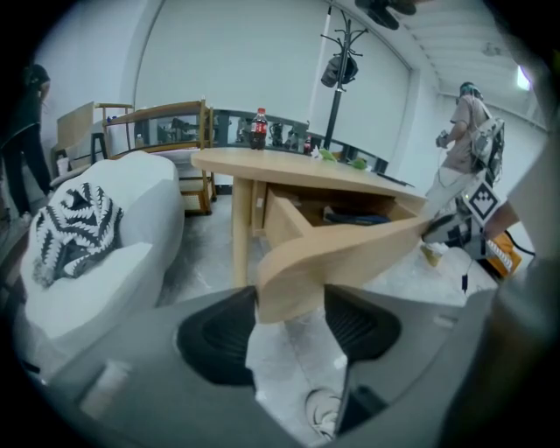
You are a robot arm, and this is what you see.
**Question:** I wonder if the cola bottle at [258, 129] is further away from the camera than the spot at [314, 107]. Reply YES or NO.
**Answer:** NO

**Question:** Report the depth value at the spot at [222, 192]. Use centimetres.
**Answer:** Approximately 111 centimetres

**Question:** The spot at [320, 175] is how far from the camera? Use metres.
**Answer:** Approximately 0.16 metres

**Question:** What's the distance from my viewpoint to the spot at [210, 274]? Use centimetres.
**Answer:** Approximately 46 centimetres

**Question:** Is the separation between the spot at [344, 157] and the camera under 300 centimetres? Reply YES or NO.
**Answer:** YES

